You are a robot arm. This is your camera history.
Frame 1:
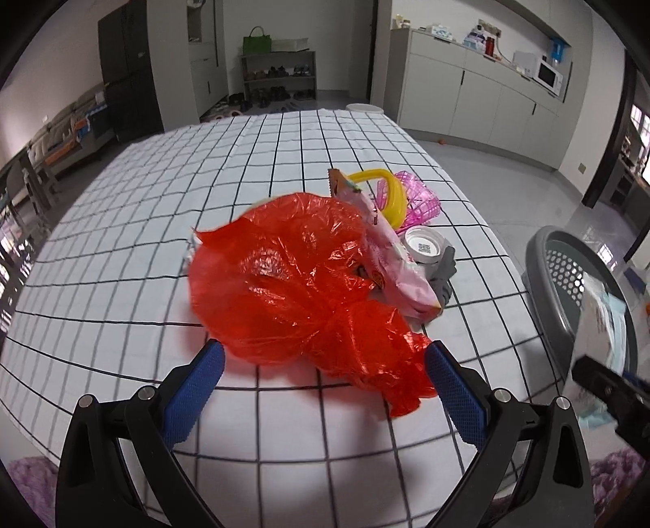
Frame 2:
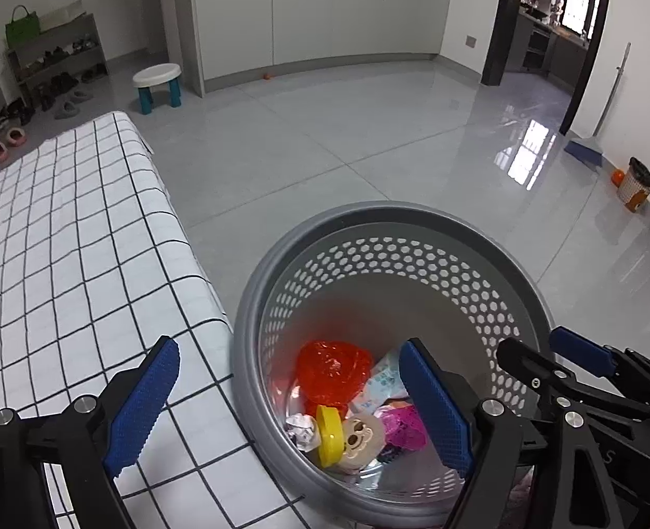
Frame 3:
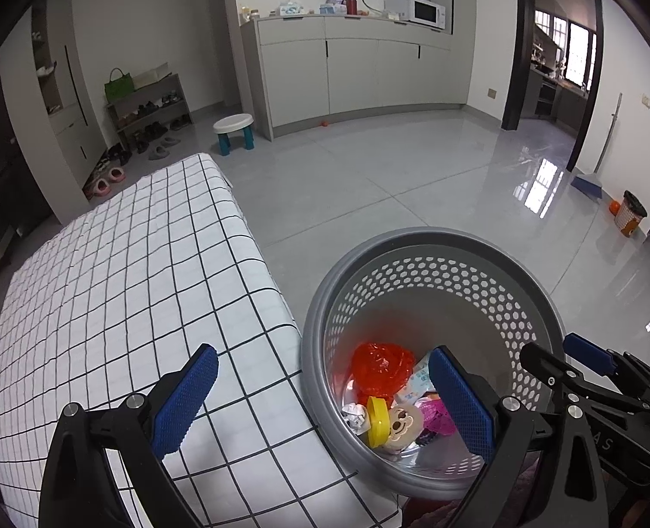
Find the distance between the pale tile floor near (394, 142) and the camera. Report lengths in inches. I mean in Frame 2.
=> ~48.6 inches
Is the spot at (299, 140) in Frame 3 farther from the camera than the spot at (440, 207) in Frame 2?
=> Yep
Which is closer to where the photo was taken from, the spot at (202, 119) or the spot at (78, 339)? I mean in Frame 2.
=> The spot at (78, 339)
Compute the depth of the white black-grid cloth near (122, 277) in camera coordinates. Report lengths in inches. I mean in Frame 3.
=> ~11.1 inches
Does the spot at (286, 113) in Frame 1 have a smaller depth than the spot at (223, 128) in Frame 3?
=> Yep
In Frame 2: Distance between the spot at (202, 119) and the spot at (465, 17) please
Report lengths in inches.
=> ~88.0 inches
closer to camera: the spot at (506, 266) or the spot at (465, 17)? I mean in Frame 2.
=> The spot at (506, 266)
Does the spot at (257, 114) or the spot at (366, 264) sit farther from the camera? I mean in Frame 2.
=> The spot at (257, 114)
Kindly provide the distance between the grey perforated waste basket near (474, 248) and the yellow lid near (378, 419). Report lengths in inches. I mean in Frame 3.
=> ~9.4 inches
